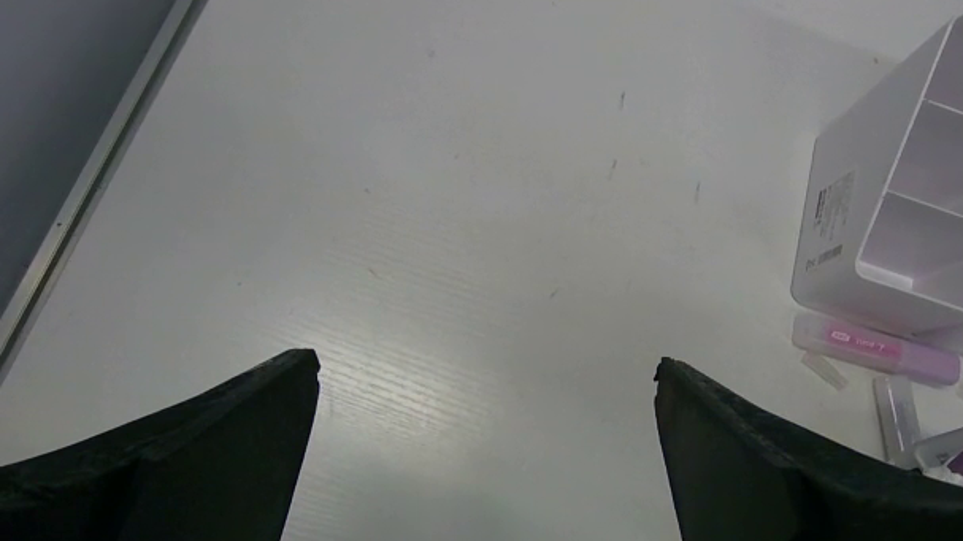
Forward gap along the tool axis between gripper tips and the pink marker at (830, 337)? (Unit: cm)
16.7
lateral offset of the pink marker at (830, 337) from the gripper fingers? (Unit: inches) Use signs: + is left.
-8.8
